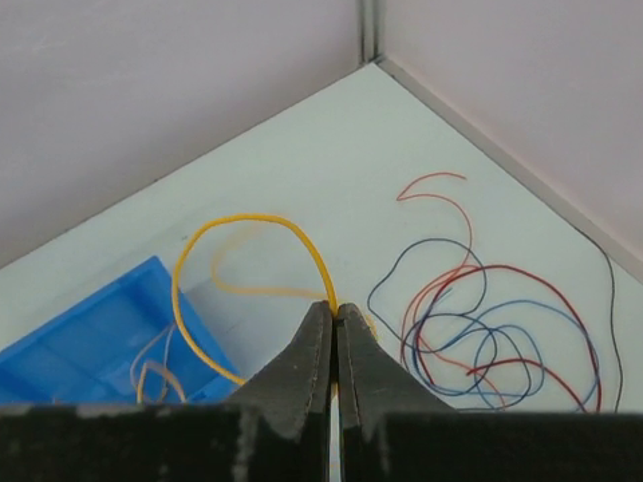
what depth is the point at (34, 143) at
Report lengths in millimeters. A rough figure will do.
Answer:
615
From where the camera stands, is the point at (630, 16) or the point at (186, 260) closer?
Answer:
point at (630, 16)
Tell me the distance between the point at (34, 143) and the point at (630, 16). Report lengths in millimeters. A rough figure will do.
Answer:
629
